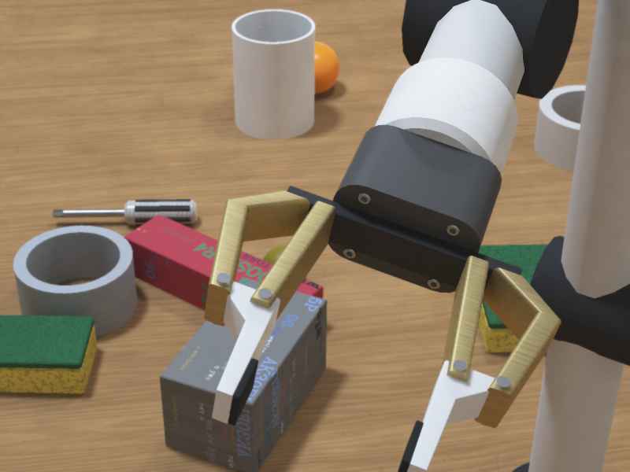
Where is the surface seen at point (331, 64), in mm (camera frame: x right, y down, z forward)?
(18, -188, 1271)

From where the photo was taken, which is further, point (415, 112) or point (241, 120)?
point (241, 120)

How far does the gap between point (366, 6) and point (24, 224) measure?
614 millimetres

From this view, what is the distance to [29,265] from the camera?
96.0cm

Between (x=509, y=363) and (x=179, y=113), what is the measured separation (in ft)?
3.001

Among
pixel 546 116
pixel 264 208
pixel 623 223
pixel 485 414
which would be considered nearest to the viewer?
pixel 485 414

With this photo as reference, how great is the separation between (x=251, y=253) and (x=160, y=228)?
8.8 cm

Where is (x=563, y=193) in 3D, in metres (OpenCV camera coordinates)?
(0.241, -0.041, 1.130)

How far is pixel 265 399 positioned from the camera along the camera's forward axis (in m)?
0.802

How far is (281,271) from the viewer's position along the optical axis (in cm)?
39.8

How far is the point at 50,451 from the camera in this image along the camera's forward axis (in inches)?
32.88

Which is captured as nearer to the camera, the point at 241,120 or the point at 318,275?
the point at 318,275

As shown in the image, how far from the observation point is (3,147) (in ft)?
3.927

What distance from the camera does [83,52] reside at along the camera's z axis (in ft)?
4.548

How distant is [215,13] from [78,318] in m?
0.672

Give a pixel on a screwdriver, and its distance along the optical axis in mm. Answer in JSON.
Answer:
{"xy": [141, 212], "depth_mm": 1065}

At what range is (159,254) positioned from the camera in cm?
97.4

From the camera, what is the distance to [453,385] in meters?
0.380

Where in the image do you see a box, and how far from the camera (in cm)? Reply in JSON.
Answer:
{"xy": [268, 398], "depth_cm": 80.7}
